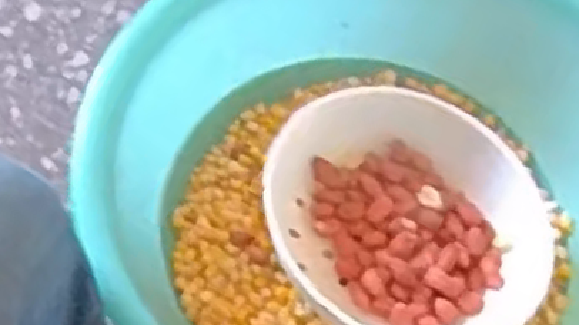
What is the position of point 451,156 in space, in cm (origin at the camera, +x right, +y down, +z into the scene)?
(9.9, -0.4, 59.9)

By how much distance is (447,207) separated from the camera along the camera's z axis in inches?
22.74

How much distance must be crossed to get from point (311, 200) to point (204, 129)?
0.086 m

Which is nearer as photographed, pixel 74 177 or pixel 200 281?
pixel 74 177

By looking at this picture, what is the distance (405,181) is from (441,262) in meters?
0.055

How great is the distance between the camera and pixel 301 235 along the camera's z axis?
0.554 meters

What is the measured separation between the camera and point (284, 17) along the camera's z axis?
623mm

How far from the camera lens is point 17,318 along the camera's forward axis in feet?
1.236

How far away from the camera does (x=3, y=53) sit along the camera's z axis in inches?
36.25

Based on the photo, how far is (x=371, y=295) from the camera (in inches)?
21.41

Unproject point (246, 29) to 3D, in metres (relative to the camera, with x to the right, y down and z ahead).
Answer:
(-0.027, -0.083, 0.606)

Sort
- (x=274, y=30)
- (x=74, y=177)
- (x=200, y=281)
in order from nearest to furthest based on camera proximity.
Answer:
(x=74, y=177) < (x=200, y=281) < (x=274, y=30)

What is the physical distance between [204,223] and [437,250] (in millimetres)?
137

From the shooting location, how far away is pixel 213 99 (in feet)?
1.993

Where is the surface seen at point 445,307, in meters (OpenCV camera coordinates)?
(0.087, 0.081, 0.552)

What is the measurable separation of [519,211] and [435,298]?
0.073 metres

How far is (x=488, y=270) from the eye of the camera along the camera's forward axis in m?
0.567

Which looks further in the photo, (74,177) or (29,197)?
(74,177)

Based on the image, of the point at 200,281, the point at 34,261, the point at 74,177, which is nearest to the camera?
the point at 34,261

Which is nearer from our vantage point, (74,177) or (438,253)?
(74,177)

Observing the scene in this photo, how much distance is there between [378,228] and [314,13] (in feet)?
0.514

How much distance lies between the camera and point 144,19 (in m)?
0.549

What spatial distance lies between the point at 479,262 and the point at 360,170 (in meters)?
0.088
